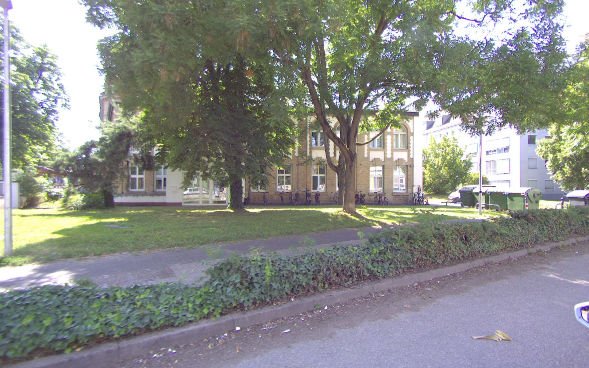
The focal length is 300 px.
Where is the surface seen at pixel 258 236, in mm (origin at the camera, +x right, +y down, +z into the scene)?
(-994, 1244, 7794)

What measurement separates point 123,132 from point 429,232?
17033 millimetres

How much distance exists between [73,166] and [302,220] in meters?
14.1

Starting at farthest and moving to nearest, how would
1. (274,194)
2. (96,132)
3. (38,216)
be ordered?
(274,194), (96,132), (38,216)

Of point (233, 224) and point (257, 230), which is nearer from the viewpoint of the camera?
point (257, 230)

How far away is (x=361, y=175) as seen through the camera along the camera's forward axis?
25.7 m

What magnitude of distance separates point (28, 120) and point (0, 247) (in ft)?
78.1

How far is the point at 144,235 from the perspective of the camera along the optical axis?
7641 mm

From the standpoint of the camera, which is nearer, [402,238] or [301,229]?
[402,238]

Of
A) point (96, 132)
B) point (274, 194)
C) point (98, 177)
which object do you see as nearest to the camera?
point (96, 132)

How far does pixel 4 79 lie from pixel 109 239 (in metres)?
3.68

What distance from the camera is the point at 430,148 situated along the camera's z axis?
4203 centimetres

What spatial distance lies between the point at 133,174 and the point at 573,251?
26.0 metres

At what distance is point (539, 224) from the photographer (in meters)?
7.61

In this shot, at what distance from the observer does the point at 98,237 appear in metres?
7.42

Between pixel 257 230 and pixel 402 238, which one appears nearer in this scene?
pixel 402 238

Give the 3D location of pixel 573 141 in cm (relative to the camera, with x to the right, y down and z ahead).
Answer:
(1566, -243, 1712)

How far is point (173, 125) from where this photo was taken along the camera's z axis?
11.2 m

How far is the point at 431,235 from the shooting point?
5.19 m

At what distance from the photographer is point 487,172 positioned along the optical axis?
48123mm

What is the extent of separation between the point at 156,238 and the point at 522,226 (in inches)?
338

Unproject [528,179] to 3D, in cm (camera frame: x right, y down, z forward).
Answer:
(3322, -88, 4332)

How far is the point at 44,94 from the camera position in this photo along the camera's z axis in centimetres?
2903
